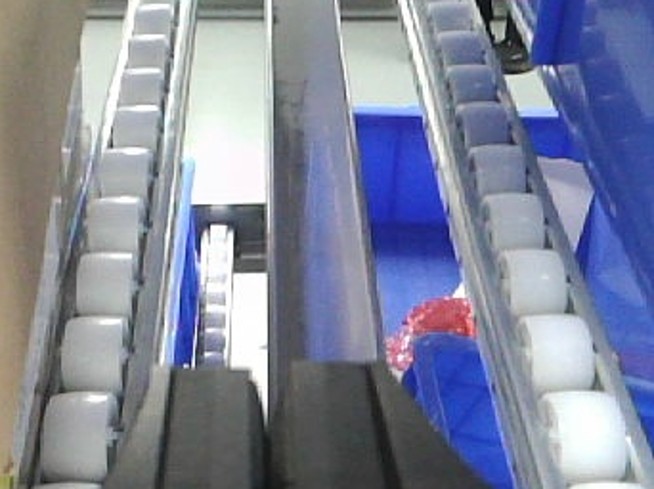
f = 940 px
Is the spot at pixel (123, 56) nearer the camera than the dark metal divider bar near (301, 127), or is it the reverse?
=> Should be the dark metal divider bar near (301, 127).
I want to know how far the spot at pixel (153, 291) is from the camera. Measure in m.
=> Roughly 0.385m from the viewpoint.
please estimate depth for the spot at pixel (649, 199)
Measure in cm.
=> Maybe 37.2cm.
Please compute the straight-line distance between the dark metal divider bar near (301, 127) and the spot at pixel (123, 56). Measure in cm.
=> It comes to 13.8cm.
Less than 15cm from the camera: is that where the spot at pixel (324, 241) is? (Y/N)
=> N
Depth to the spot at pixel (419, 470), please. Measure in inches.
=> Depth: 3.5in.
